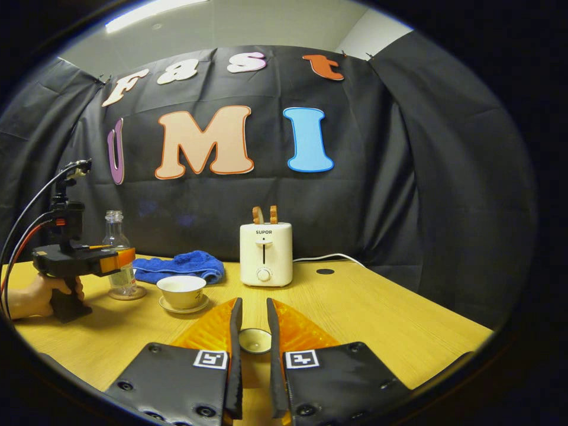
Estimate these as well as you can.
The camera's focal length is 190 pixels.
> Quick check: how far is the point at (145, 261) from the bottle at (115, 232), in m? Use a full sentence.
The bottle at (115, 232) lies at a distance from the point at (145, 261) of about 0.248 meters.
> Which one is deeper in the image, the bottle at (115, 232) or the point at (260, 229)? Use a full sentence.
Of the point at (260, 229) and the bottle at (115, 232), the more remote from the camera is the point at (260, 229).
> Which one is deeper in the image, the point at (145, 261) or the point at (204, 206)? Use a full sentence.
Comparing the point at (204, 206) with the point at (145, 261), the object at greater depth is the point at (204, 206).
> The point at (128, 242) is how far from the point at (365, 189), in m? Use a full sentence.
Between the point at (365, 189) and the point at (128, 242), the distance is 0.745 meters.
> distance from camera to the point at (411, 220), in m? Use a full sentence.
The point at (411, 220) appears at a camera distance of 0.633 meters.
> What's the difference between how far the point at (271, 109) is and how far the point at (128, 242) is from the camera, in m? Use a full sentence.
The additional distance from the camera to the point at (271, 109), beyond the point at (128, 242), is 0.348 meters.
